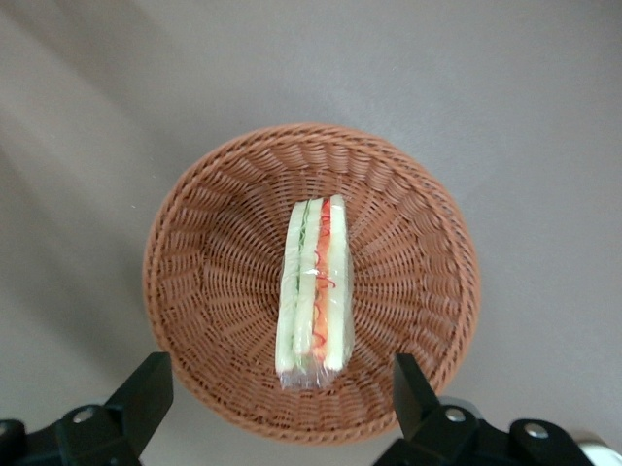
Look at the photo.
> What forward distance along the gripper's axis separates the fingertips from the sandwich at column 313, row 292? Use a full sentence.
Ignoring sideways offset, the sandwich at column 313, row 292 is ahead of the fingertips along the gripper's pointing direction by 117 millimeters.
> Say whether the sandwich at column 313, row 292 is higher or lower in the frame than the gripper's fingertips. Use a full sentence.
In the frame, the sandwich at column 313, row 292 appears higher than the gripper's fingertips.
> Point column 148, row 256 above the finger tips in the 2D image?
Yes.
